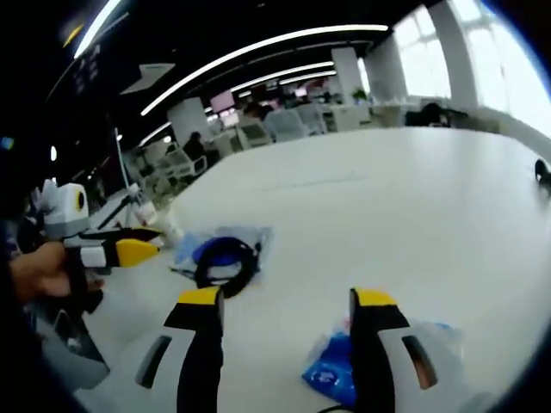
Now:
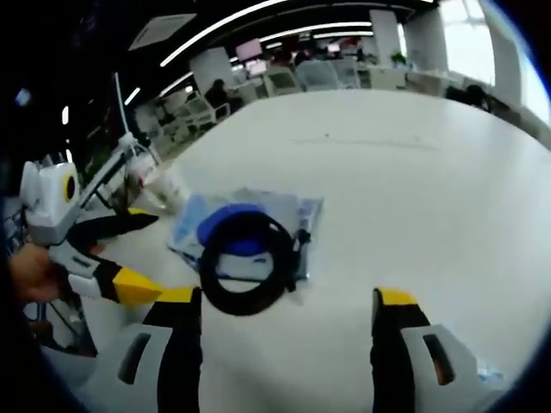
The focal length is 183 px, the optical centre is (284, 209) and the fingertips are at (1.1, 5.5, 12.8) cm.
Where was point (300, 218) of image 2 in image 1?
[258, 238]
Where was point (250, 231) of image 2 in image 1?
[227, 250]
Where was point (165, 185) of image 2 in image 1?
[165, 225]
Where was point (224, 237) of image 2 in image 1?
[210, 256]
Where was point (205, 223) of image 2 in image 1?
[197, 250]
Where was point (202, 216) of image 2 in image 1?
[194, 246]
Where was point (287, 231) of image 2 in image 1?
[250, 246]
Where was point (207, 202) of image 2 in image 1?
[197, 237]
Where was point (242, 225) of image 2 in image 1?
[222, 247]
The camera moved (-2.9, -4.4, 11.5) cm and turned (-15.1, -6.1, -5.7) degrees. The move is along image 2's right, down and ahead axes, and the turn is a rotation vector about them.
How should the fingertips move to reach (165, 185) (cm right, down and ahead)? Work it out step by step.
Match in image 1: (165, 225)
Lens distortion: too large to triangulate
Depth by eye ≈ 25.8 cm
Right of the camera ≈ -19.9 cm
Down from the camera ≈ -4.1 cm
Offset = (right, down, depth) − fingertips = (-19.9, -4.1, 25.8) − (1.1, 5.5, 12.8) = (-21.0, -9.6, 13.0) cm
Would the fingertips close on that exact spot? no
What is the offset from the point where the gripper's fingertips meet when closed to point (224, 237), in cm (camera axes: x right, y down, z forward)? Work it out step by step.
Match in image 1: (210, 256)
Lens distortion: too large to triangulate
Depth by eye ≈ 19.9 cm
Right of the camera ≈ -6.8 cm
Down from the camera ≈ 3.1 cm
Offset = (right, down, depth) − fingertips = (-6.8, 3.1, 19.9) − (1.1, 5.5, 12.8) = (-7.9, -2.4, 7.1) cm
Would the fingertips close on that exact spot? no
